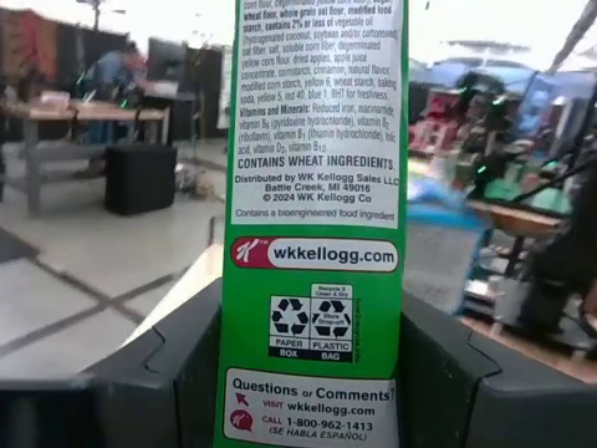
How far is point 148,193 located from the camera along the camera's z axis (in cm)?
350.2

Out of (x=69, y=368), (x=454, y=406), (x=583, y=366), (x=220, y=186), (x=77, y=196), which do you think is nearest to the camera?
(x=454, y=406)

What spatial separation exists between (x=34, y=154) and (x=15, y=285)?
141.1 cm

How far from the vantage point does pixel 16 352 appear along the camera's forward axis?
160.6 cm

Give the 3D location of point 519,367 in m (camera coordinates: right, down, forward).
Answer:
(0.034, 0.022, 0.064)

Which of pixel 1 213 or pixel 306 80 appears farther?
pixel 1 213

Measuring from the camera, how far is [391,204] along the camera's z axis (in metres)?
0.08

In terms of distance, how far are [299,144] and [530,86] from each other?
10.477 feet

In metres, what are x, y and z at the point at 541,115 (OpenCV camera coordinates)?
(1.641, -0.738, 2.850)

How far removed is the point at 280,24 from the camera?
0.282ft

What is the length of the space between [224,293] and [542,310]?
0.68 meters

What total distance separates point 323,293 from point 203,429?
34 millimetres

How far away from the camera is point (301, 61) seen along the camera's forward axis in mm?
84

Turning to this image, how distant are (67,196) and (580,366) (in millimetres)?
4092

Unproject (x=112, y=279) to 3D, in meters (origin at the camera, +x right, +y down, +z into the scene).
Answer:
(-1.125, 0.334, 2.347)

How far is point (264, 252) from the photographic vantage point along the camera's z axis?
0.08 metres

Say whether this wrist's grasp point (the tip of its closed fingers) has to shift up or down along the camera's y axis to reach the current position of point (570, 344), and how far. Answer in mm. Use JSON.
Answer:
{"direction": "down", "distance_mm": 155}

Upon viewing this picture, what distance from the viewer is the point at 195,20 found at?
478.3 centimetres

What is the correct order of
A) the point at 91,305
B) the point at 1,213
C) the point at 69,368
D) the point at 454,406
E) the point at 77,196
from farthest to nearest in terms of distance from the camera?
the point at 77,196 → the point at 1,213 → the point at 91,305 → the point at 69,368 → the point at 454,406

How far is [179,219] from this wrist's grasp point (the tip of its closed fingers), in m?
3.58

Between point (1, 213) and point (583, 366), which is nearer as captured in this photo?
point (583, 366)

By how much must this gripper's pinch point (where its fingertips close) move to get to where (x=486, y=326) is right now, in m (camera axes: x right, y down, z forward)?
(0.298, 0.144, 0.554)

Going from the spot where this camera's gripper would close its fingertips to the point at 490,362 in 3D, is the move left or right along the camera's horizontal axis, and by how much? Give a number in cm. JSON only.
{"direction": "right", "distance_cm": 2.9}

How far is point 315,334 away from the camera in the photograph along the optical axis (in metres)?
0.08

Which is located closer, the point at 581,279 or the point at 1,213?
the point at 581,279

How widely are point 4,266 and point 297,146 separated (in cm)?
282.0

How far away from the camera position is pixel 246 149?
0.274ft
